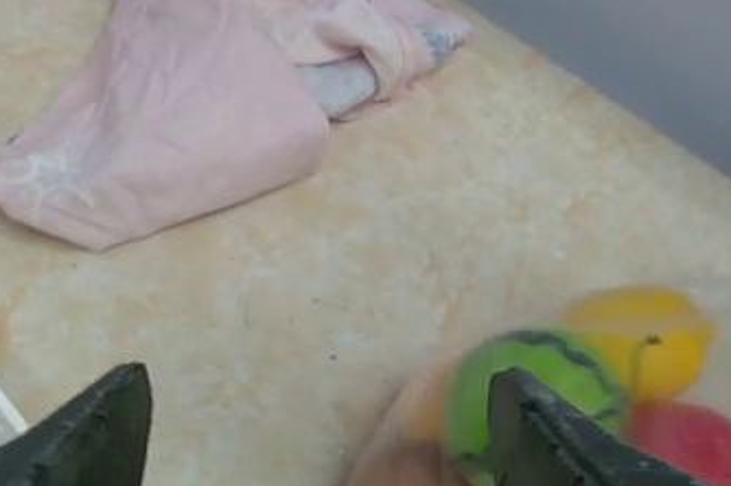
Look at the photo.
**How far apart are the jaw tips and the pink cloth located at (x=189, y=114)? A rough figure will do. Tell me briefly.**
0.41 m away.

